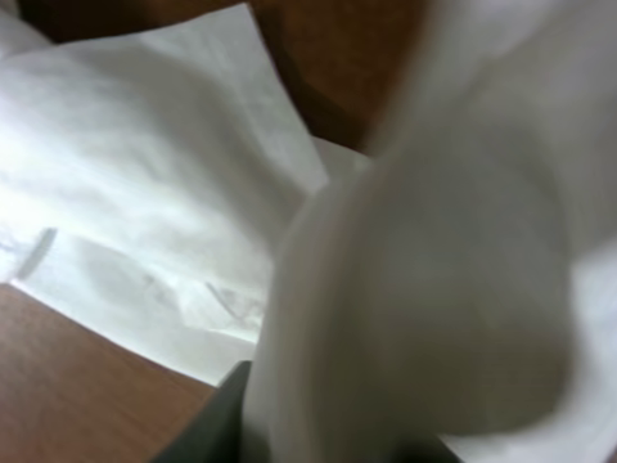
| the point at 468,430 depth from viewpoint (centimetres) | 18 |
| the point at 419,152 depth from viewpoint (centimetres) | 18 |
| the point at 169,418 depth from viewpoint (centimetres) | 21 |
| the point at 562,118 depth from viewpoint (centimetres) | 17 |
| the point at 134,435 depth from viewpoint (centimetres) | 21 |
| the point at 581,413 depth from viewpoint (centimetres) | 17 |
